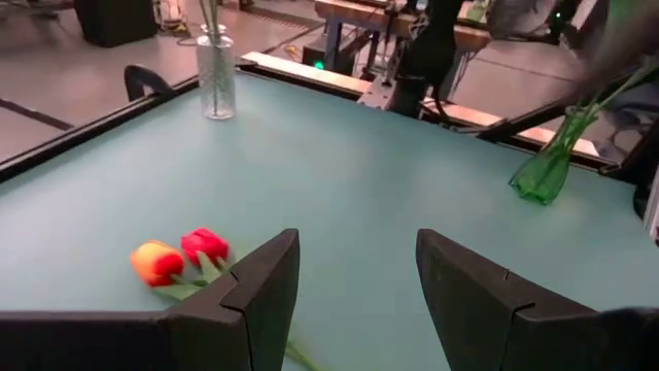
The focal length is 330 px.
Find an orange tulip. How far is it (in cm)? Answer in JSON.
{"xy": [157, 259], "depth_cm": 27.8}
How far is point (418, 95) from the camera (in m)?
0.557
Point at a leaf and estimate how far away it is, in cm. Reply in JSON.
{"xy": [207, 269], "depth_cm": 28.6}
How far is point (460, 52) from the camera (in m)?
1.418
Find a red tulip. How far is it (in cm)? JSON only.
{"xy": [202, 241], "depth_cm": 30.5}
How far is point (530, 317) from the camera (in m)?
0.056
